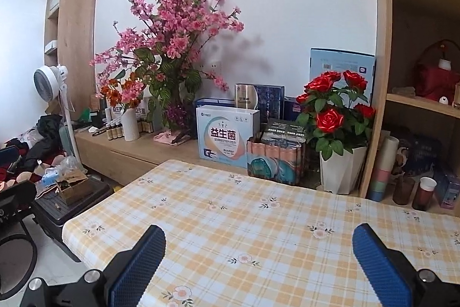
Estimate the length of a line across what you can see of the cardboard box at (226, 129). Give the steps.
Real span ≈ 24.4 cm
Opposite edges: (223, 163), (228, 107)
Span in pixels = √((228 - 223)² + (163 - 107)²) = 56 px
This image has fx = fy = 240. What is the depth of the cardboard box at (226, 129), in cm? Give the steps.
Depth = focal length · real span / span in pixels = 240 · 24.4 / 56 = 104.6 cm
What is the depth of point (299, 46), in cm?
97.1
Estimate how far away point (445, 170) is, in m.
0.74
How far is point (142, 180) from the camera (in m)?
0.80
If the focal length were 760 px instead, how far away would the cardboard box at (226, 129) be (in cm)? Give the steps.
Depth = focal length · real span / span in pixels = 760 · 24.4 / 56 = 331.1 cm
